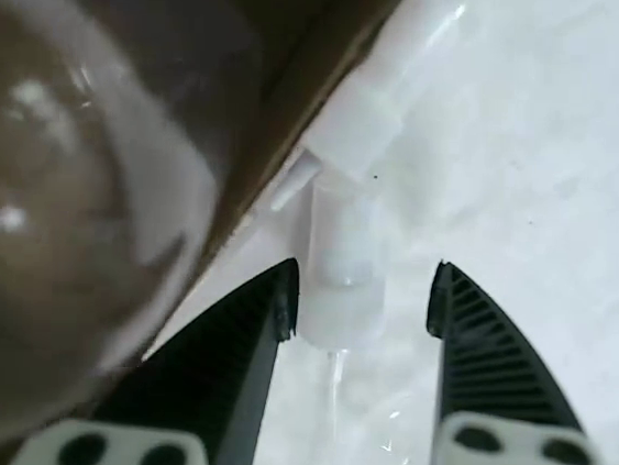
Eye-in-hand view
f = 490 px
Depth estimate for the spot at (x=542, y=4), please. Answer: 11.4 centimeters or so.
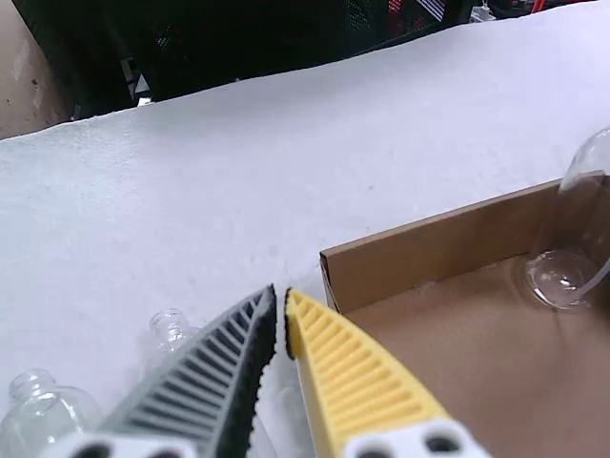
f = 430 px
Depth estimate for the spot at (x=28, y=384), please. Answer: 22.5 centimeters or so.
